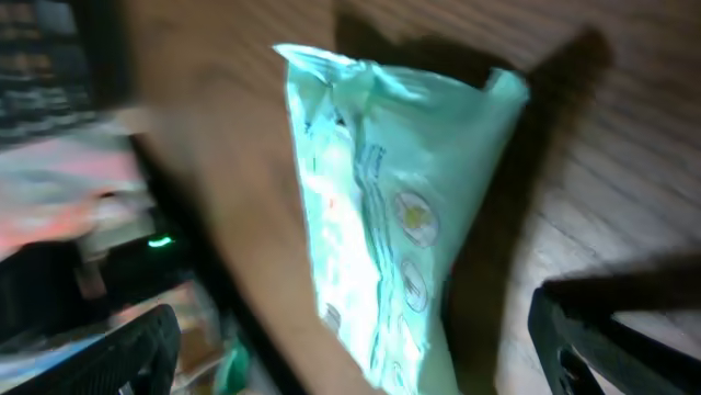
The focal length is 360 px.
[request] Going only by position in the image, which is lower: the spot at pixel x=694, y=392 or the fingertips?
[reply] the spot at pixel x=694, y=392
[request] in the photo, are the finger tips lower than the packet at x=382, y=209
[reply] yes
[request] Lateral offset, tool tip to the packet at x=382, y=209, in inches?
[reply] right: 0.4 in
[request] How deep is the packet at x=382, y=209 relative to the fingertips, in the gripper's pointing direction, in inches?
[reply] 0.7 in
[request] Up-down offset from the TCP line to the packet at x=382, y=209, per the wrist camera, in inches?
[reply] up: 1.0 in
